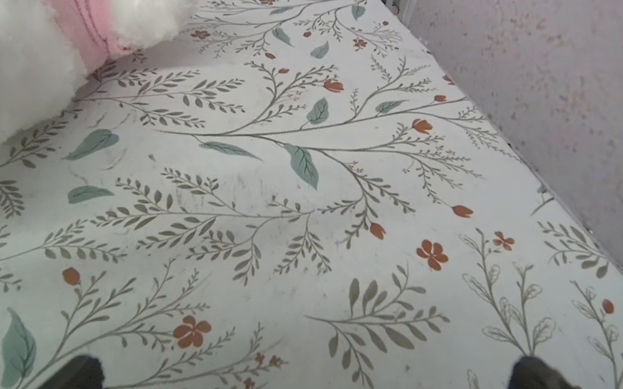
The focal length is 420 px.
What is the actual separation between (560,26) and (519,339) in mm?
229

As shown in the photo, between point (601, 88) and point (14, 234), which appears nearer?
point (14, 234)

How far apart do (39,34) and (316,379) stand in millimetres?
208

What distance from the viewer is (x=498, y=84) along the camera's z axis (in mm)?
385

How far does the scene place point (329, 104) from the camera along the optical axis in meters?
0.313

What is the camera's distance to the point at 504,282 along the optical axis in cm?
23.0

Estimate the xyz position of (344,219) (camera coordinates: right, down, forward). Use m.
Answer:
(0.019, 0.012, 0.245)

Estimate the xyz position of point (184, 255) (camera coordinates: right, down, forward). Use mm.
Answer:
(-64, 28, 218)

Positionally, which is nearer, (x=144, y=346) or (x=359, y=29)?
(x=144, y=346)

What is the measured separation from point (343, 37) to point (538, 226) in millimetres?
227

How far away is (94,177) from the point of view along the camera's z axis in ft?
0.793

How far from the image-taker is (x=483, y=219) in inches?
10.11

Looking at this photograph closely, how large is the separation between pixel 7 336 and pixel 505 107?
0.387m

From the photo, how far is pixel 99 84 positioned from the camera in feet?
0.971

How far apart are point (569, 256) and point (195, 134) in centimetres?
23.5

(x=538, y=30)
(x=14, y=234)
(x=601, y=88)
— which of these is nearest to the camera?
(x=14, y=234)

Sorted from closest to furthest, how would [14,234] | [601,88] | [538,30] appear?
[14,234]
[601,88]
[538,30]

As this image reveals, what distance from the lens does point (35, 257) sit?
0.677ft

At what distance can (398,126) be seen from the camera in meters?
0.306

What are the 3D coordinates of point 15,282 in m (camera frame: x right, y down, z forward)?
(-0.136, 0.037, 0.197)

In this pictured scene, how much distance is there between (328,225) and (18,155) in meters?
0.187

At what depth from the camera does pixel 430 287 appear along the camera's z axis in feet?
0.733

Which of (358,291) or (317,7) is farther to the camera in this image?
(317,7)
